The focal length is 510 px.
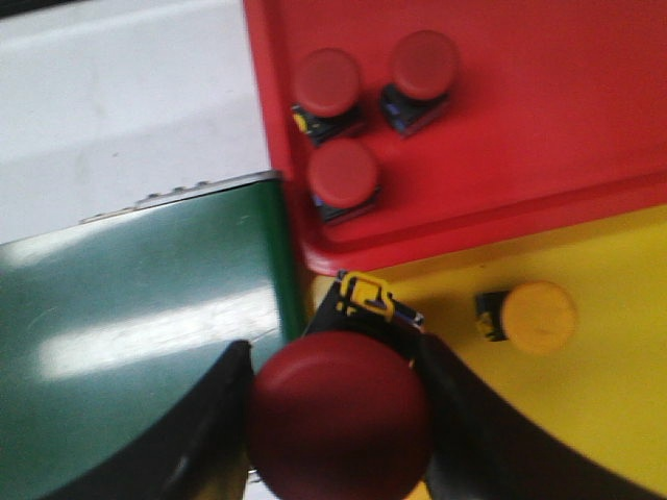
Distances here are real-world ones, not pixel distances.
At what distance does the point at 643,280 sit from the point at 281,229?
238 millimetres

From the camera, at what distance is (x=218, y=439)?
0.266 ft

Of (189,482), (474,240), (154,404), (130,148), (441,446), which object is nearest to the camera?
(189,482)

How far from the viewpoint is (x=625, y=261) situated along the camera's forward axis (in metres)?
0.337

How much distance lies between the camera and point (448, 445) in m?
0.089

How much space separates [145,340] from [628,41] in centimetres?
36.7

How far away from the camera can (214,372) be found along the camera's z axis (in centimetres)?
9.7

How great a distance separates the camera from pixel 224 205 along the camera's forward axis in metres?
0.282

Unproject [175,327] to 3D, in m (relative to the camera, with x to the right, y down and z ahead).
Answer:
(-0.083, 0.048, 0.277)

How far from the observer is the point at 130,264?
280mm

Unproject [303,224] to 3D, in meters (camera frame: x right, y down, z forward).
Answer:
(-0.017, -0.008, 0.320)

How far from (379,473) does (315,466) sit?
12 mm

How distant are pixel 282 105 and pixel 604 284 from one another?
23.9 centimetres

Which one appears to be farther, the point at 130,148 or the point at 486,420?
the point at 130,148

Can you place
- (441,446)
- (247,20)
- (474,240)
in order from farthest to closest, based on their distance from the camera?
1. (247,20)
2. (474,240)
3. (441,446)

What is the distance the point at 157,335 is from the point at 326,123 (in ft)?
0.517

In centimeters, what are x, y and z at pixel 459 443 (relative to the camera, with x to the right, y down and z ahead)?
(2.0, 3.3, 8.2)

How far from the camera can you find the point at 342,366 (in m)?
0.095

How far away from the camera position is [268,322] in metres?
0.276

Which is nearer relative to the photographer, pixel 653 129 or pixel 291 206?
pixel 291 206

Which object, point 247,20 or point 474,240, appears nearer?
point 474,240

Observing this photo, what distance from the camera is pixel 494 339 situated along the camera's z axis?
11.83 inches

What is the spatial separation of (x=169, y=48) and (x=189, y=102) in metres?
0.043
